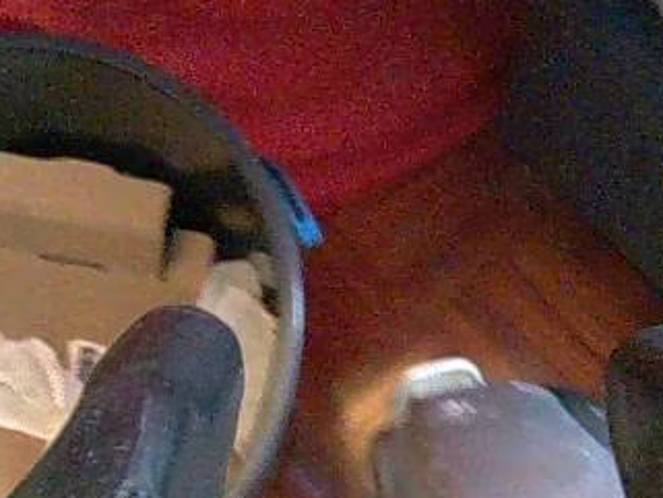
**Hey, which is nearer the camera, the spot at pixel (246, 325) or the spot at pixel (339, 457)? Answer in a sentence.**
Weighing the spot at pixel (246, 325) against the spot at pixel (339, 457) for camera distance, the nearer is the spot at pixel (246, 325).

**Depth-wise, which is further back, the spot at pixel (354, 494) or the spot at pixel (89, 205)? Answer in a sentence.**
Between the spot at pixel (354, 494) and the spot at pixel (89, 205), the object deeper in the scene is the spot at pixel (354, 494).

**camera to the spot at pixel (422, 310) longer than camera to the spot at pixel (188, 455)?**
Yes.

**quick q: the spot at pixel (455, 329) under 30 cm from the cam?**
No.

